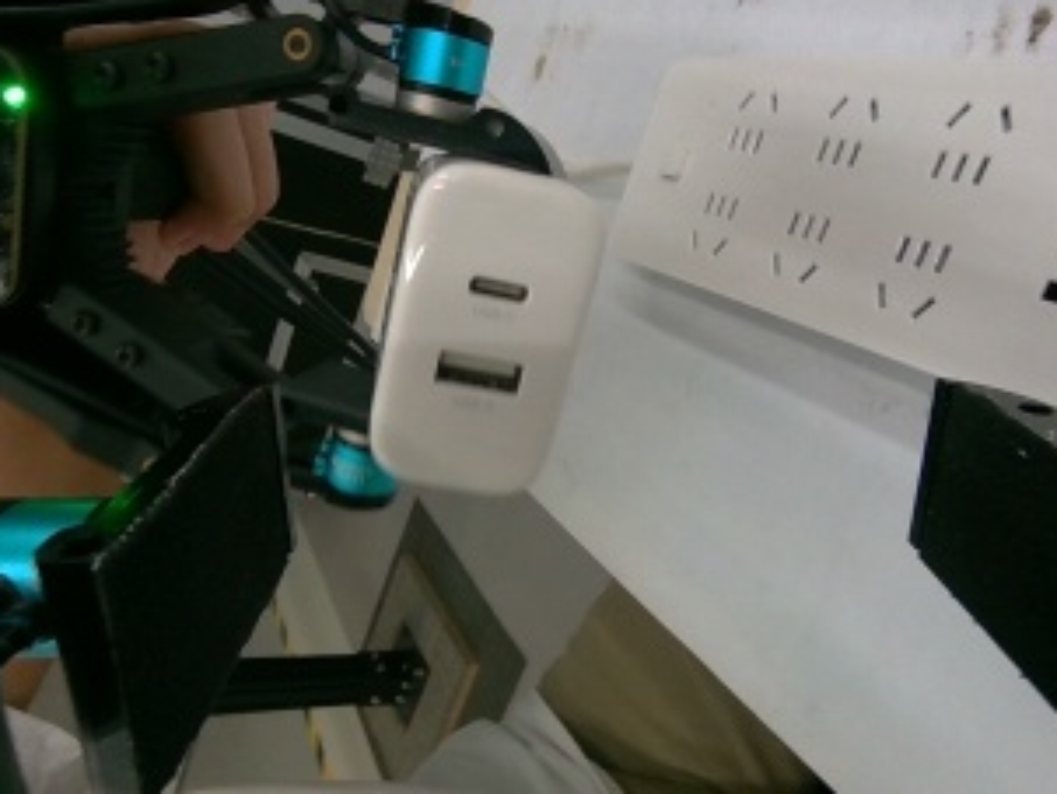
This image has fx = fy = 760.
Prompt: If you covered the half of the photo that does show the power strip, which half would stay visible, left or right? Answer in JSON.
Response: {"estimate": "left"}

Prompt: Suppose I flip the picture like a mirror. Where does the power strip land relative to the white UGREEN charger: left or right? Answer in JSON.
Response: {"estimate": "left"}

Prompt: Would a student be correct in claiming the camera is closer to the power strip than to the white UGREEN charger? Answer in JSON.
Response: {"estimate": "no"}

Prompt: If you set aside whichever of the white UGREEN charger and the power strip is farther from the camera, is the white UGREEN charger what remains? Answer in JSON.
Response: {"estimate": "yes"}

